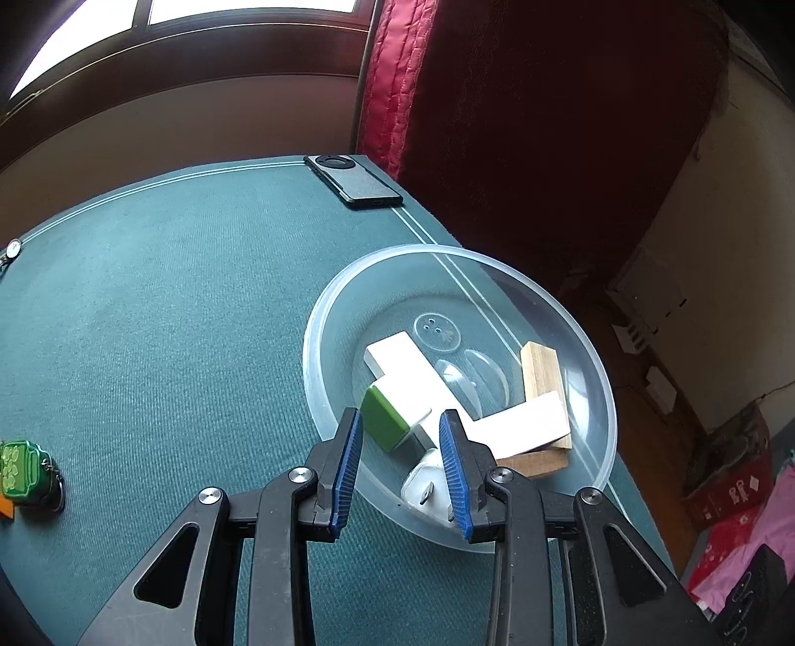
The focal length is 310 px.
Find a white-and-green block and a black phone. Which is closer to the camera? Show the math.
White-and-green block: at (393, 413), depth ≈ 13.8 cm
Black phone: at (353, 182), depth ≈ 34.5 cm
Compare the depths: 13.8 < 34.5
Answer: white-and-green block
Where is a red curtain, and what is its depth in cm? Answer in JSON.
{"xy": [497, 124], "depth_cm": 38.2}
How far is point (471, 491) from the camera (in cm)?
7.4
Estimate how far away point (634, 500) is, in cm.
17.5
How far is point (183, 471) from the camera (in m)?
0.122
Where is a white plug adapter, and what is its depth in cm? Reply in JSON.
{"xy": [428, 490], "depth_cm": 11.9}
